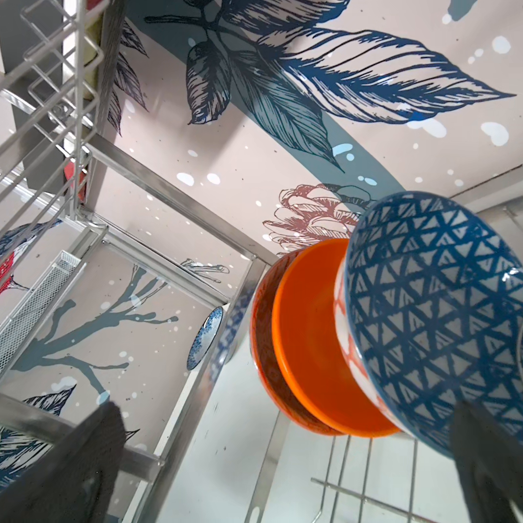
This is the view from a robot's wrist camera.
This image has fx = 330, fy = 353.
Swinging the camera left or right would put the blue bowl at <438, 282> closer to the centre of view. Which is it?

right

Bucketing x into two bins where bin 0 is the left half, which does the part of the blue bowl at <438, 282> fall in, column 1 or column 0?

column 1

